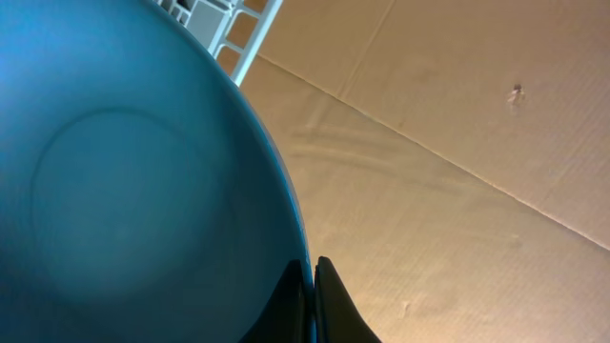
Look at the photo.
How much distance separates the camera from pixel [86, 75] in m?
Approx. 0.122m

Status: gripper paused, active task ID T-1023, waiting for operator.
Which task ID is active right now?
The active task ID is T-1023.

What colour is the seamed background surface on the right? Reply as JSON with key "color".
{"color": "tan"}

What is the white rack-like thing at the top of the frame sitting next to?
The big blue round object

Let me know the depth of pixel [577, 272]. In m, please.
Approx. 0.371m

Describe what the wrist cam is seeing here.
A large, dark blue round object fills the left side close to the camera, with a tan, seamed surface behind it, a white rack-like item at the top and dark pointed gripper tips at the bottom.

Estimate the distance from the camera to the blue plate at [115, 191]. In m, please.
Approx. 0.132m

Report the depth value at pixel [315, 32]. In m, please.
Approx. 0.446m

